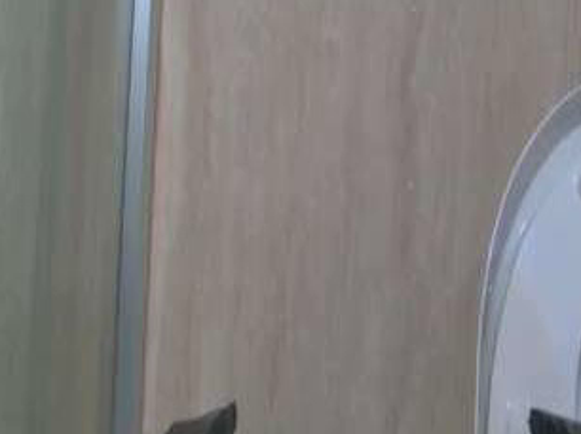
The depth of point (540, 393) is 52.7 centimetres.
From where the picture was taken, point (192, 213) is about 85.8 centimetres away.
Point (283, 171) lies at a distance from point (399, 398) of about 28.6 centimetres.
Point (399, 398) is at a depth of 83.2 centimetres.
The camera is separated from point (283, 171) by 85.8 centimetres.
